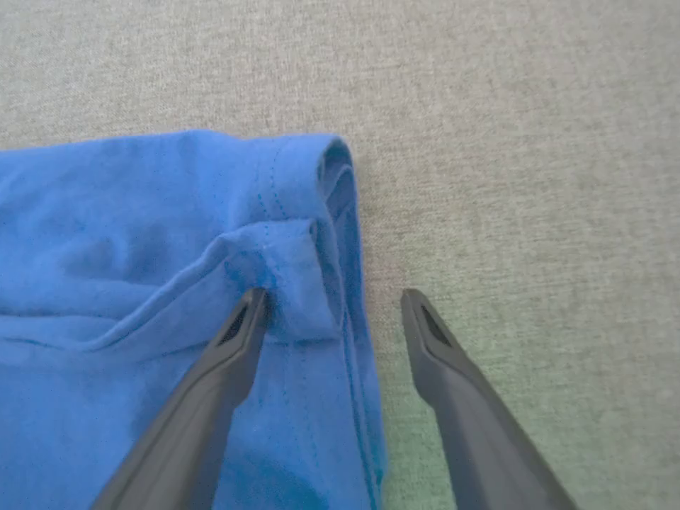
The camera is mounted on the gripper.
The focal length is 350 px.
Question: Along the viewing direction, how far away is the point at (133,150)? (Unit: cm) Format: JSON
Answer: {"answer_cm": 11.2}

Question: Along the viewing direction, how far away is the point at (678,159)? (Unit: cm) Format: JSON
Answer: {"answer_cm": 11.4}

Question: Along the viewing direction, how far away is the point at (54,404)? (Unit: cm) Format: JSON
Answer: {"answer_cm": 10.4}

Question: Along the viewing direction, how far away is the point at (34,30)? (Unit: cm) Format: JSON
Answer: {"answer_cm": 15.3}

